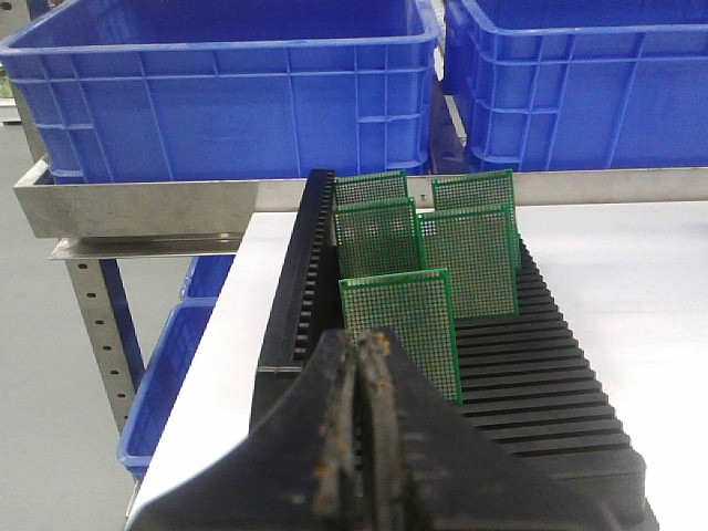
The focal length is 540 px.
1. Would the black rack at pixel [553, 387] be more than 30 inches from the camera in this shot?
Nope.
2. Give the 3D distance separating point [95, 141] and the black rack at pixel [553, 387].
About 19.7 inches.
3. is point [230, 385] further away than 34 inches from cam
Nope.
4. what is distance between point [230, 385] and point [682, 268]
It's about 15.3 inches.
